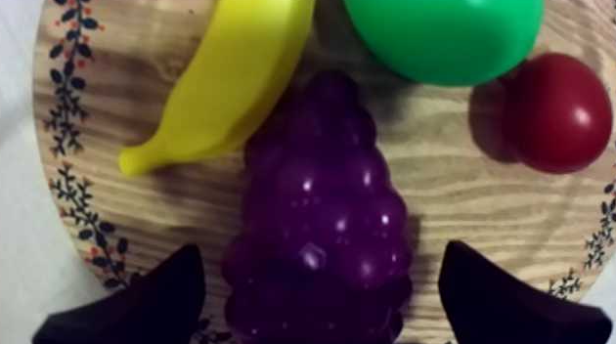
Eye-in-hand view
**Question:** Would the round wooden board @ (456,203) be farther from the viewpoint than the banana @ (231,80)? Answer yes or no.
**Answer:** Yes

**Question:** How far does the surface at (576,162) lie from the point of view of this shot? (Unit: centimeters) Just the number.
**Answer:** 12

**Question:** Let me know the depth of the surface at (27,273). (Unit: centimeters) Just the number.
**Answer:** 17

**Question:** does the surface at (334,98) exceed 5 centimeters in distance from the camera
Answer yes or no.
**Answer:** Yes

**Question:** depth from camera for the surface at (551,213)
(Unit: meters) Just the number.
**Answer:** 0.17

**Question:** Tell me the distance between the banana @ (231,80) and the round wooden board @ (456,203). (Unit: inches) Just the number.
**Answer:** 4

